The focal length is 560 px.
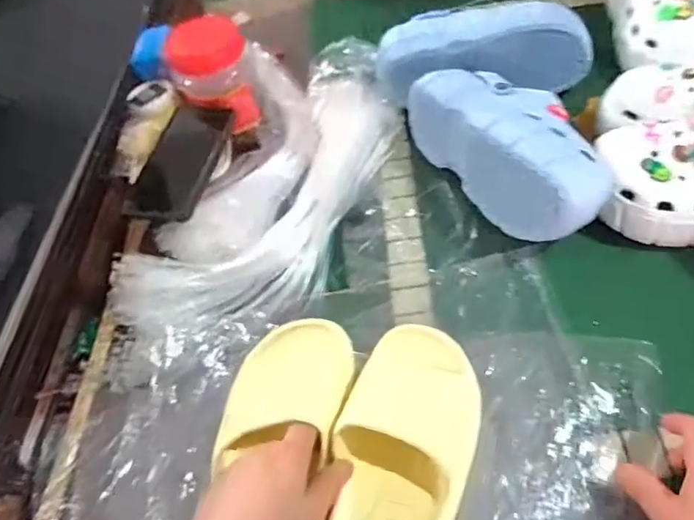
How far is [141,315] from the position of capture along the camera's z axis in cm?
55.9

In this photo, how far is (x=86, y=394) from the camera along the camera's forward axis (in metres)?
0.582

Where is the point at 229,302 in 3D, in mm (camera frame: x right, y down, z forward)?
(-111, 41, 577)

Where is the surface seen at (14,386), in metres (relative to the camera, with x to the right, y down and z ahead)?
(-0.268, 0.103, 0.512)

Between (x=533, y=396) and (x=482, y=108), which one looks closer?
(x=533, y=396)

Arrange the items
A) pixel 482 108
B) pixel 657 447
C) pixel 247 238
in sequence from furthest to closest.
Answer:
pixel 247 238 > pixel 482 108 > pixel 657 447

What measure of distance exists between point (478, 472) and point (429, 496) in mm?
49

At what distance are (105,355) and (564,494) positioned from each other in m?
0.449

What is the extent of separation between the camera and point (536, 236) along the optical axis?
540mm

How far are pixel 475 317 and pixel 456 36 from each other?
0.333m

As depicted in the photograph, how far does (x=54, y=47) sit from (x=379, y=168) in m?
0.630

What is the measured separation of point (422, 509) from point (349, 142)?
1.352 ft

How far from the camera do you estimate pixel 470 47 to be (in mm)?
620

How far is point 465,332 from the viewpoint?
0.508 meters

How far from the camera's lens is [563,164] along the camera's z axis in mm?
474

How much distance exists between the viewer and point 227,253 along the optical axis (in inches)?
23.90

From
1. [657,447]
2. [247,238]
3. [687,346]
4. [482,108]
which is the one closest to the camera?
[657,447]

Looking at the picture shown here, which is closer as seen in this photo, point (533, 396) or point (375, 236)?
point (533, 396)

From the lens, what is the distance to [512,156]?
0.492m

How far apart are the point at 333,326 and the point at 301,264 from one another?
93 millimetres

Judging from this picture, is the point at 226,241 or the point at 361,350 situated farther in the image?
the point at 226,241

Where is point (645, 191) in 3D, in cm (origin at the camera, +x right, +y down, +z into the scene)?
(29.2, -6.7, 50.6)

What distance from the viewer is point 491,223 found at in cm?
59.4
